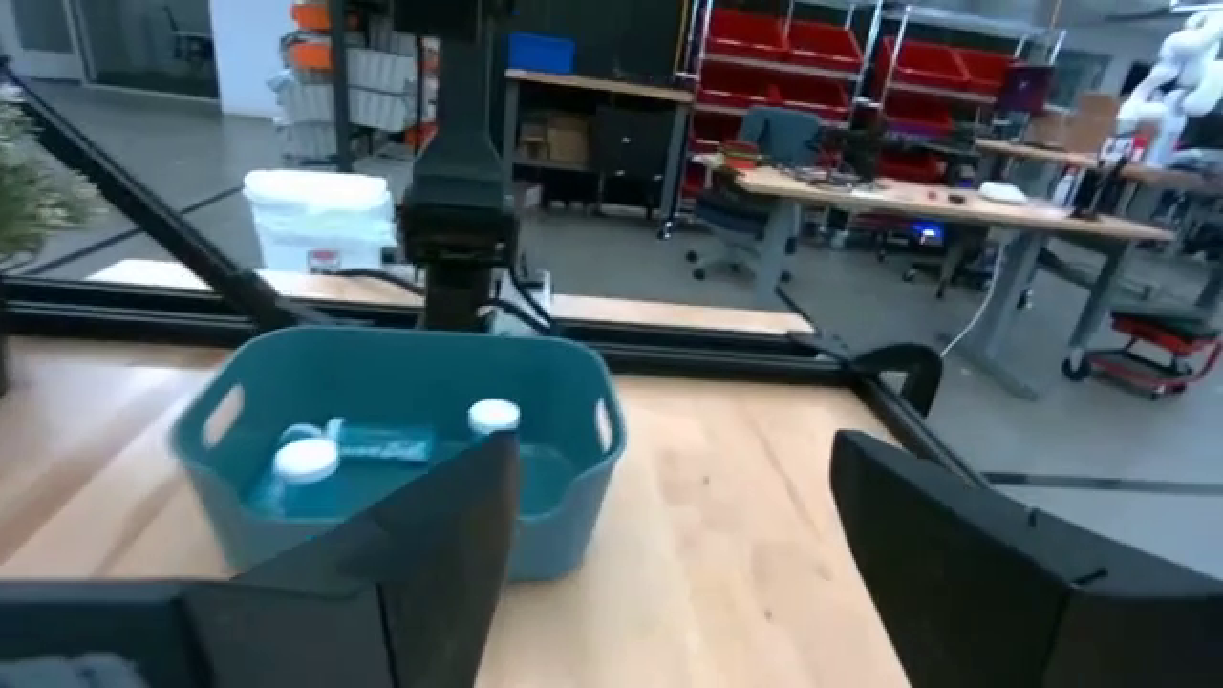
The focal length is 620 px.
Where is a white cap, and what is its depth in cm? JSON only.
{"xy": [493, 411], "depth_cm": 34.0}
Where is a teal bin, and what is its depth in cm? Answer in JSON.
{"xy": [392, 379], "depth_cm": 38.6}
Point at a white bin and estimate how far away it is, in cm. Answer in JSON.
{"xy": [325, 211], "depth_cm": 197.7}
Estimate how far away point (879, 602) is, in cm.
9.1
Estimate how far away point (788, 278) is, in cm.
382.2
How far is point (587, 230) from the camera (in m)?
4.220
